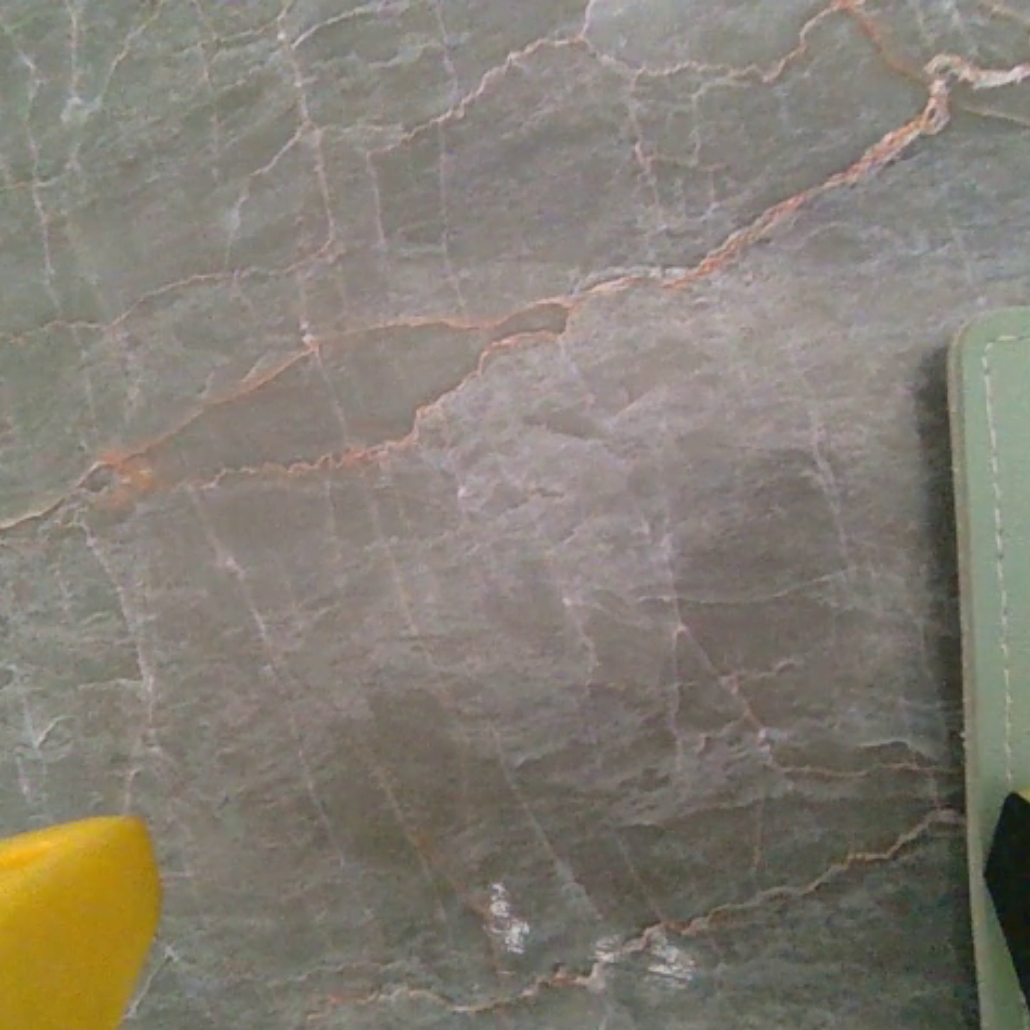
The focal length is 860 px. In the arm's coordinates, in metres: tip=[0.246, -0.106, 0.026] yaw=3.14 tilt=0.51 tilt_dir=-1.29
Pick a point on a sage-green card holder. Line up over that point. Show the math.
Sage-green card holder: at (1015, 653)
Where the gripper would land: (593, 792)
Gap right in the image ≈ 0.051 m
Gap up in the image ≈ 0.019 m
Image right, in the arm's axes = (cos(yaw), sin(yaw)) = (cos(3.14), sin(3.14)) = (-1.000, 0.002)
Image up, in the arm's axes = (-sin(yaw), cos(yaw)) = (-0.002, -1.000)
Move = gap right * image right + gap up * image up = 0.051 * (-1.000, 0.002) + 0.019 * (-0.002, -1.000) = (-0.051, -0.019) m
New position = tip + move = (0.246, -0.106) + (-0.051, -0.019) = (0.195, -0.125) m
Length of the move = sqrt((-0.051)^2 + (-0.019)^2) = 0.054 m
Lined up before moving (within 0.02 m)? 0.054 >= 0.02, so no
